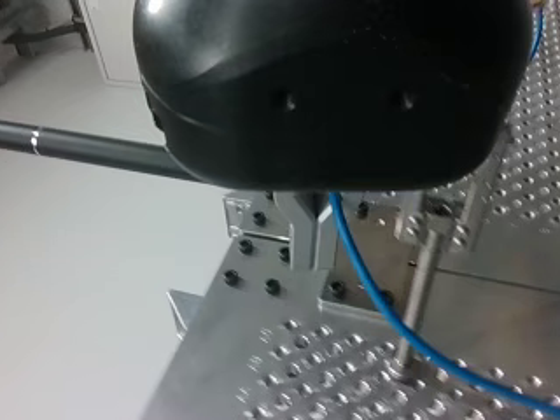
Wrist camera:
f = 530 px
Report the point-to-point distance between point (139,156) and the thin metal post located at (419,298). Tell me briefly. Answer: About 34.2 centimetres.
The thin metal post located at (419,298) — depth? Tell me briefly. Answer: That's 25.9 centimetres.
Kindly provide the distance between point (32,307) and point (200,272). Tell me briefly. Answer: I'd say 40.0 centimetres.
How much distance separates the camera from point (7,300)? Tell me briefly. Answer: Estimated at 126.4 centimetres.
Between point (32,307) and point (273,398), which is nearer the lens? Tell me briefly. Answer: point (273,398)
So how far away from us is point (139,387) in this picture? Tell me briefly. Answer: 108.6 centimetres, roughly.
